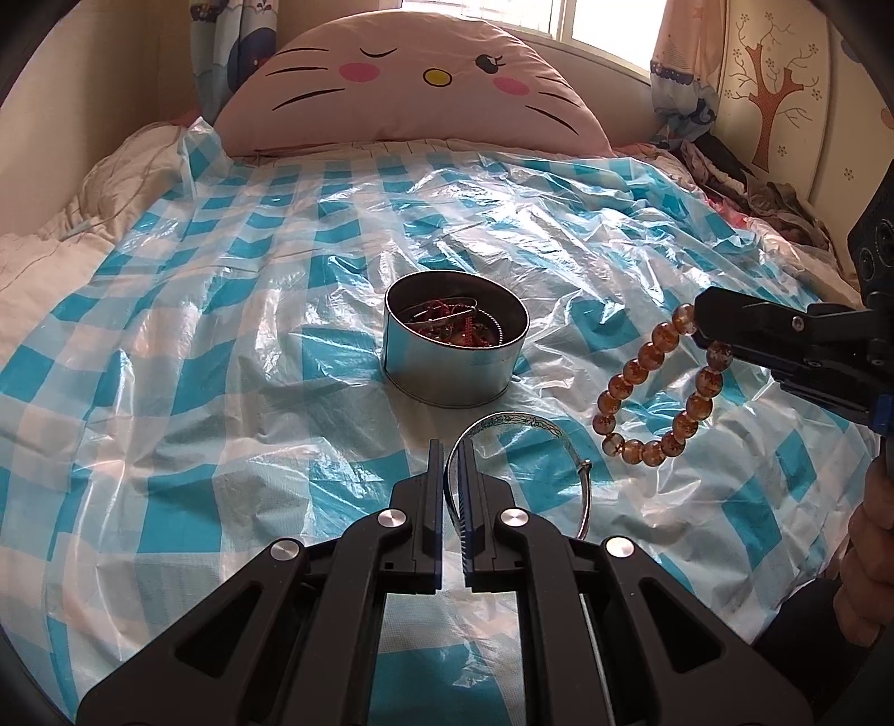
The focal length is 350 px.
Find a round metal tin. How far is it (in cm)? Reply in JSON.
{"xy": [453, 357], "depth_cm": 19.6}
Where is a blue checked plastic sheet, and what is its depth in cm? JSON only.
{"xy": [223, 346], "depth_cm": 22.1}
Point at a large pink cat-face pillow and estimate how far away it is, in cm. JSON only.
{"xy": [402, 95], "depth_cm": 65.3}
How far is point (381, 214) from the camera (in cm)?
43.8
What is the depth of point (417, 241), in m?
0.373
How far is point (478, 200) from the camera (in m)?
0.498
